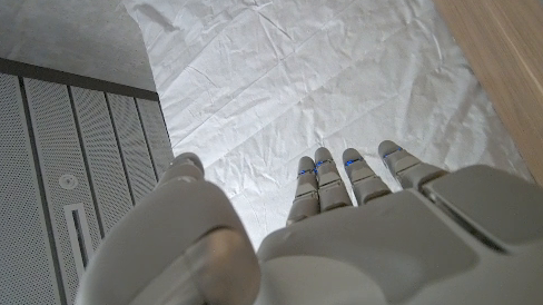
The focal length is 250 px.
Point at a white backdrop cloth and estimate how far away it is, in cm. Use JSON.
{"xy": [305, 55], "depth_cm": 64.6}
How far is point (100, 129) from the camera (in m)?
1.45
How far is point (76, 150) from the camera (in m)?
1.30
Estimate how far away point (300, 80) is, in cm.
65.1
